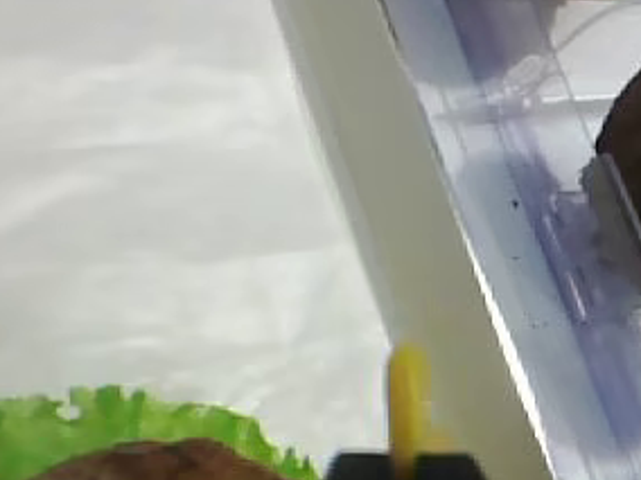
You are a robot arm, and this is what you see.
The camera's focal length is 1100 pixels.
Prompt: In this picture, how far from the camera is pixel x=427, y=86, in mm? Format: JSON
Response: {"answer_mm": 314}

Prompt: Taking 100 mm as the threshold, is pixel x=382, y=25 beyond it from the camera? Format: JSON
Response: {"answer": true}

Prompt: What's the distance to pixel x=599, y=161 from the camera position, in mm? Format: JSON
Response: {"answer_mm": 299}

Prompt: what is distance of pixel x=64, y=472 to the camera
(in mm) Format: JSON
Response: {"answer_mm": 174}

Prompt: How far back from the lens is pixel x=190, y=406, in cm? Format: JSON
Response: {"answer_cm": 21.4}

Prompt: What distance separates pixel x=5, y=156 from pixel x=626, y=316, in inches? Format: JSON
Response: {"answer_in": 6.9}

